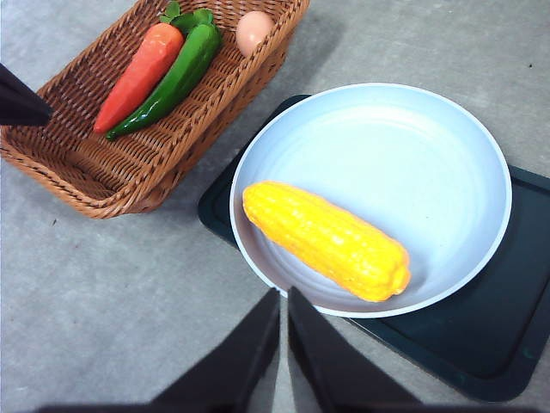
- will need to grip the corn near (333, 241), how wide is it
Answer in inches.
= 1.8
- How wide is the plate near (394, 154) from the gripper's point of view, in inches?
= 7.6
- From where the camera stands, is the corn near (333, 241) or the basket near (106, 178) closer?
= corn
